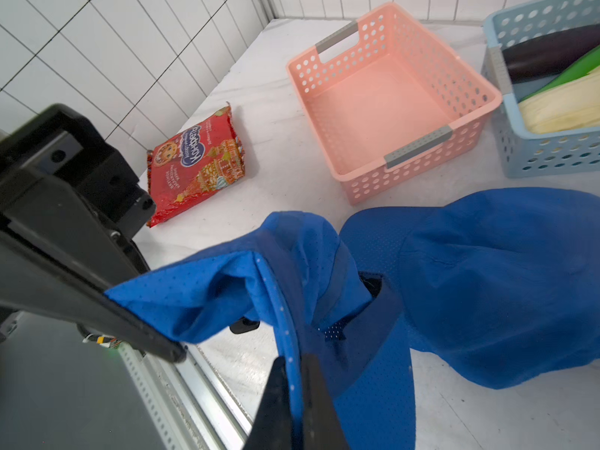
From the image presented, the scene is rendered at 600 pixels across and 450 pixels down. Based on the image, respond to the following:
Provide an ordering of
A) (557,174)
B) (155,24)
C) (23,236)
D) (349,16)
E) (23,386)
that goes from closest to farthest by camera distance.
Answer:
(23,236), (557,174), (23,386), (155,24), (349,16)

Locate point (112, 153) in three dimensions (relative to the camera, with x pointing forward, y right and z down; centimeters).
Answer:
(13.1, -9.9, -3.5)

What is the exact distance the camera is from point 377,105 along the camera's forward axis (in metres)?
0.46

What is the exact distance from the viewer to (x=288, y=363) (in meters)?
0.07

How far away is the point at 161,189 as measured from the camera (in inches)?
20.96

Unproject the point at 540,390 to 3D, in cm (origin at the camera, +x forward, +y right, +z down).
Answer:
(24.5, 23.1, 14.8)

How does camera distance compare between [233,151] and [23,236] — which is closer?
[23,236]

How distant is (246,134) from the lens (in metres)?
0.56

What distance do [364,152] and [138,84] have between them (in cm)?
56.1

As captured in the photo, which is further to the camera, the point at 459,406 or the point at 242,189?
the point at 242,189

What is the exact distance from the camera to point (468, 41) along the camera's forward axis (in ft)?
1.50

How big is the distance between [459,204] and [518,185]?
8.8 cm

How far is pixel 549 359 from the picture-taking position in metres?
0.20

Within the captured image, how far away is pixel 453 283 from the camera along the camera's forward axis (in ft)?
0.79

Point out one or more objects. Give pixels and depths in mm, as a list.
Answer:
- cap [511, 281]: 212 mm
- pink basket [405, 98]: 446 mm
- cookie pack [195, 167]: 517 mm

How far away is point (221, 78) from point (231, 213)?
18.95 inches

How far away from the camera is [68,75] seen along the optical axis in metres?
0.50

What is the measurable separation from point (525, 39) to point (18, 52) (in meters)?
0.83
